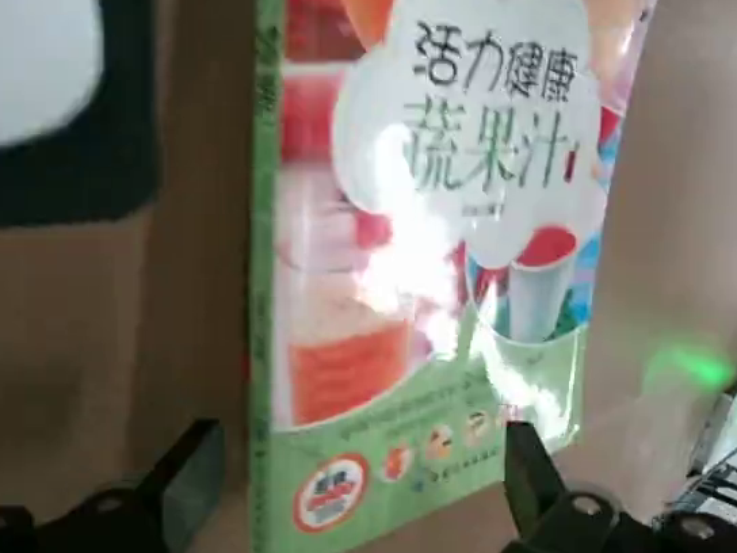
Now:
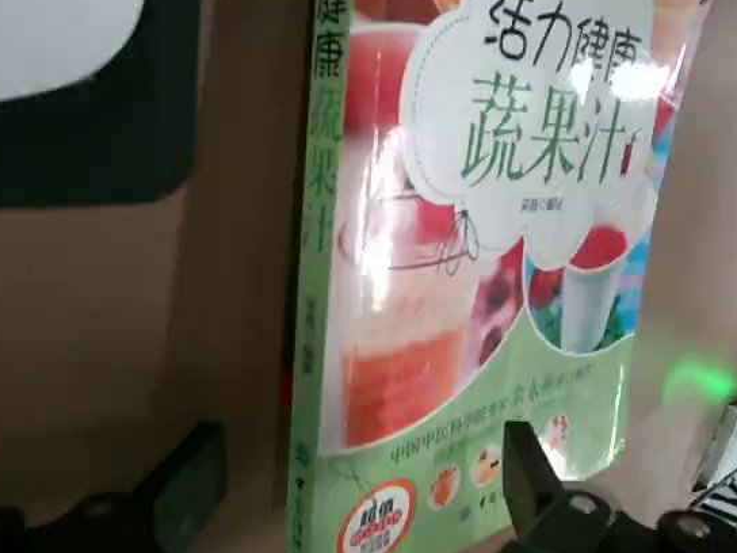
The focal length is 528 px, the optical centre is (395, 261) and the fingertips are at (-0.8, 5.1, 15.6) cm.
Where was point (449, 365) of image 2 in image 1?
[395, 354]
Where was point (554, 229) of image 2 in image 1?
[496, 232]
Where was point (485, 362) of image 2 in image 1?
[432, 351]
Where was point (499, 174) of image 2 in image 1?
[435, 185]
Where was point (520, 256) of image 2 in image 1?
[463, 257]
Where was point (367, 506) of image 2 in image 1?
[320, 476]
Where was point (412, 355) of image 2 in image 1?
[356, 345]
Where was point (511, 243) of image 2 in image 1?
[452, 246]
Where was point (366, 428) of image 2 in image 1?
[314, 409]
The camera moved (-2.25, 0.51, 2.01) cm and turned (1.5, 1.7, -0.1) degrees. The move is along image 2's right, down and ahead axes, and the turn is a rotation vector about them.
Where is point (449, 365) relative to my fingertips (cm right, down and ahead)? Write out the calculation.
In image 1: (395, 354)
Lens distortion: small
With the camera's turn undone = (395, 354) rotated by (-1.5, -1.7, 0.1) degrees = (379, 368)
Disparity in x = 379 - 449 = -70 px
Pixels from centre = 379 - 395 = -16 px
Depth = (focal length * move right - pixels from centre * move ahead) / disparity = (528 * (-2.25) - (-16) * 2.01) / (-70) = (-1188 - (-32.16)) / (-70) = -1155.84 / (-70) = 16.5 cm
Right of the camera = (x - centre x) * depth / focal length = (449 - 395) * 16.5 / 528 = 1.7 cm
Down from the camera = (y - centre y) * depth / focal length = (365 - 261) * 16.5 / 528 = 3.2 cm
Offset = (right, down, depth) - fingertips = (1.7, 3.2, 16.5) - (-0.8, 5.1, 15.6) = (2.5, -1.9, 0.9) cm
Between the fingers? maybe
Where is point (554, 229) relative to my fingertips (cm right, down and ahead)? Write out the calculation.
In image 1: (496, 232)
Lens distortion: small
With the camera's turn undone = (496, 232) rotated by (-1.5, -1.7, 0.1) degrees = (480, 246)
Disparity in x = 480 - 554 = -74 px
Pixels from centre = 480 - 395 = 85 px
Depth = (focal length * move right - pixels from centre * move ahead) / disparity = (528 * (-2.25) - 85 * 2.01) / (-74) = (-1188 - 170.85) / (-74) = -1358.85 / (-74) = 18.4 cm
Right of the camera = (x - centre x) * depth / focal length = (554 - 395) * 18.4 / 528 = 5.5 cm
Down from the camera = (y - centre y) * depth / focal length = (229 - 261) * 18.4 / 528 = -1.1 cm
Offset = (right, down, depth) - fingertips = (5.5, -1.1, 18.4) - (-0.8, 5.1, 15.6) = (6.3, -6.2, 2.8) cm
Between the fingers? no
